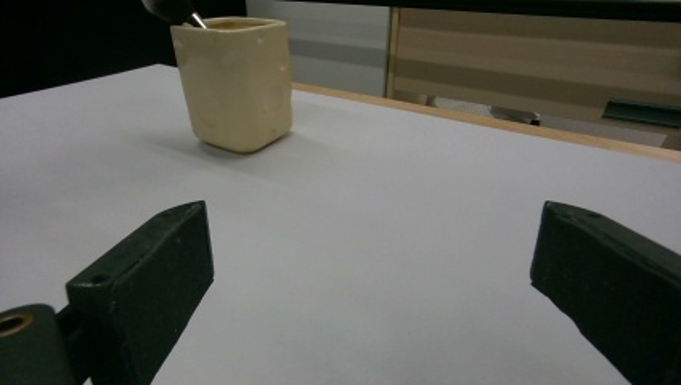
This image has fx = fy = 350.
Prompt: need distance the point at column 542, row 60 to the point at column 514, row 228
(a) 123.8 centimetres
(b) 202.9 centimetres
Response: (a)

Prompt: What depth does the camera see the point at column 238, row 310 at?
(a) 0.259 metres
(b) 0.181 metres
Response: (b)

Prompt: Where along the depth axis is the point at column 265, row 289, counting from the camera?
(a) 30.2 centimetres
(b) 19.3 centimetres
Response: (b)

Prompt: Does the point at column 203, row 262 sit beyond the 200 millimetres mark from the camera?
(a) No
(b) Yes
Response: (a)

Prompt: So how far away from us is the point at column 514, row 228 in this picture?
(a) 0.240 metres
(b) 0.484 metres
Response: (a)

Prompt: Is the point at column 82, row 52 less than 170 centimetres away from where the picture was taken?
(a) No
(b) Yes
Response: (b)

